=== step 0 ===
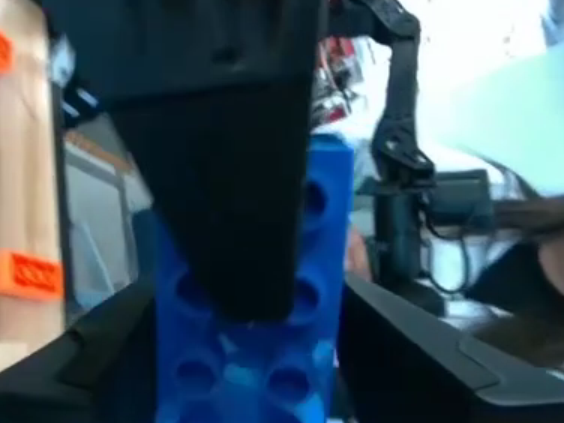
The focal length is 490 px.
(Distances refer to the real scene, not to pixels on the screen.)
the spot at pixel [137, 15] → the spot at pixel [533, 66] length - 2.832 m
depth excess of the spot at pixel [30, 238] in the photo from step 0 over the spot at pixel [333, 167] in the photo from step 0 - 0.368 m
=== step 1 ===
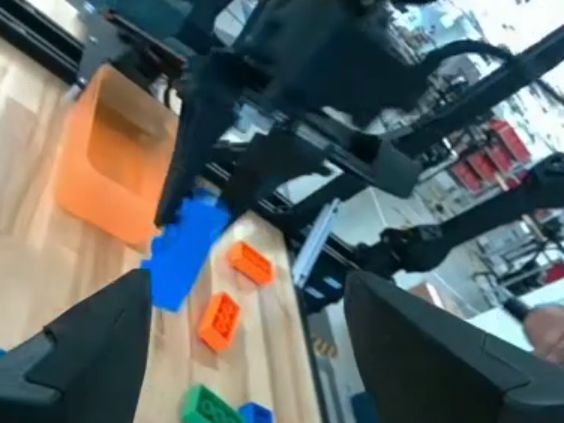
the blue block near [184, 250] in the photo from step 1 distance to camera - 0.277 m
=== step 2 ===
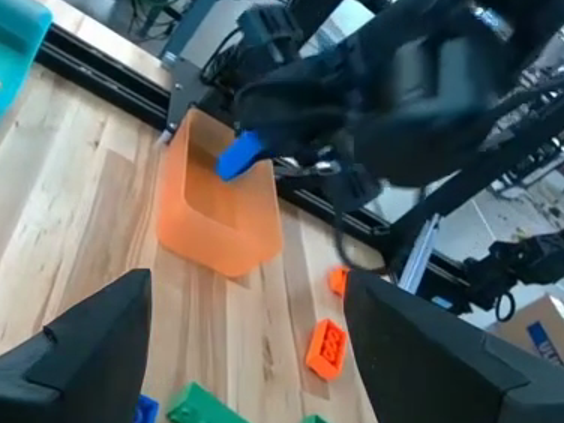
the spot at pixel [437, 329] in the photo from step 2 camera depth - 0.081 m
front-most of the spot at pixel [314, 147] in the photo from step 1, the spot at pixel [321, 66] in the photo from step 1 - The spot at pixel [321, 66] in the photo from step 1
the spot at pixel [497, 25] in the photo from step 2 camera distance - 0.315 m
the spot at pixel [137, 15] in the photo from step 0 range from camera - 0.049 m
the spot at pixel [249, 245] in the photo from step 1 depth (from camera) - 0.670 m
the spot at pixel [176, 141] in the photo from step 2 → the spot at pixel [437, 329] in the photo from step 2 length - 0.525 m
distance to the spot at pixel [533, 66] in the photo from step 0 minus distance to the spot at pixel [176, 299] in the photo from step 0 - 2.439 m
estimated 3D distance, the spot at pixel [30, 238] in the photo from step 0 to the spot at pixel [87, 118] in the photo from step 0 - 0.412 m
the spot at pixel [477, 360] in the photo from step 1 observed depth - 0.071 m
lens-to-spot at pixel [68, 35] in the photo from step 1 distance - 0.601 m
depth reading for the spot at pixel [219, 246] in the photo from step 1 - 0.650 m
